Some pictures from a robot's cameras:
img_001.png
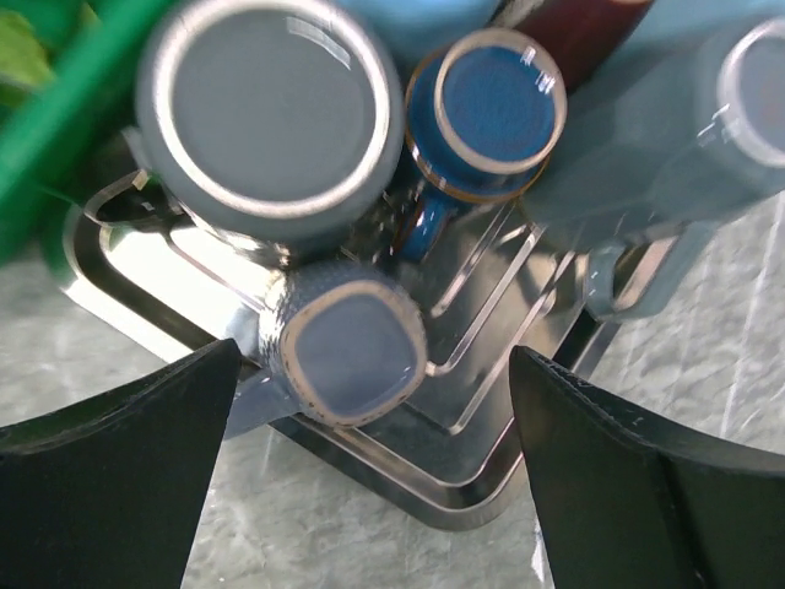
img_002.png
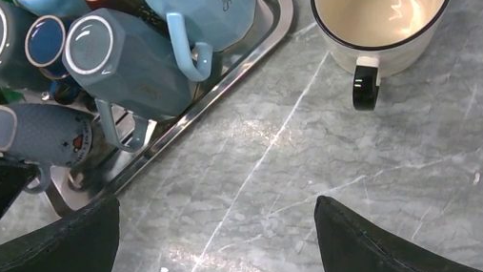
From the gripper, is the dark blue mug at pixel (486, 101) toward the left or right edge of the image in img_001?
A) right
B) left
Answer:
A
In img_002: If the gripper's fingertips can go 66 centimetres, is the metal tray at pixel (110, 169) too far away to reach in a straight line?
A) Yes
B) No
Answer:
B
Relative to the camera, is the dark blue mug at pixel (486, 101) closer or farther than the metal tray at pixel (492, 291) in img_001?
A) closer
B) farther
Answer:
A
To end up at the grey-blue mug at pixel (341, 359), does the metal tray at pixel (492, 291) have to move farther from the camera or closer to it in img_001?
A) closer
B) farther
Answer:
A
